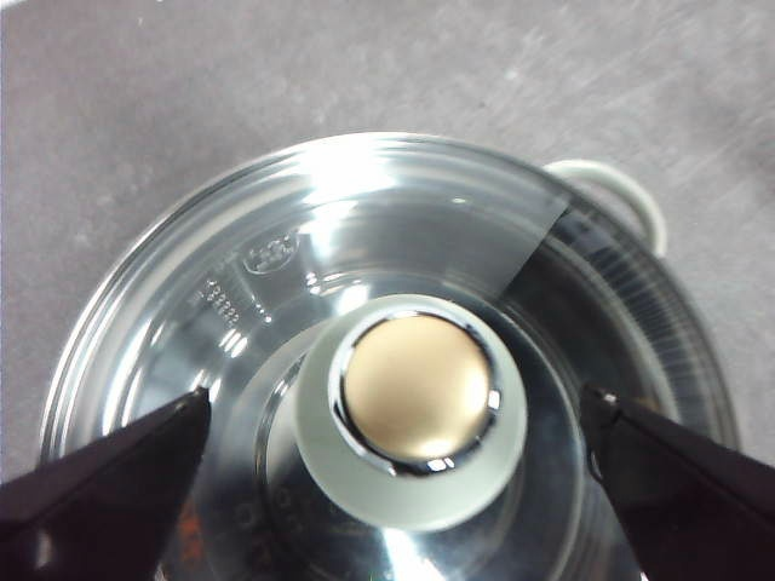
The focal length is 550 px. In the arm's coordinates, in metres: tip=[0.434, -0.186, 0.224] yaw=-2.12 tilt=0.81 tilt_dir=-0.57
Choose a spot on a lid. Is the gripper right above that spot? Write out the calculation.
Lid: at (233, 295)
Spot straight below the gripper: (395, 414)
Offset right in the image ≈ -0.070 m
Offset up in the image ≈ 0.071 m
Image right, in the arm's axes = (cos(yaw), sin(yaw)) = (cos(-2.12), sin(-2.12)) = (-0.522, -0.853)
Image up, in the arm's axes = (-sin(yaw), cos(yaw)) = (0.853, -0.522)
Move = offset right × image right + offset up × image up = -0.070 × (-0.522, -0.853) + 0.071 × (0.853, -0.522) = (0.097, 0.023) m
New position = tip + move = (0.434, -0.186) + (0.097, 0.023) = (0.531, -0.163) m
Length of the move = √(0.097² + 0.023²) = 0.100 m
Lined up (within 0.02 m)? 0.100 ≥ 0.02, so no
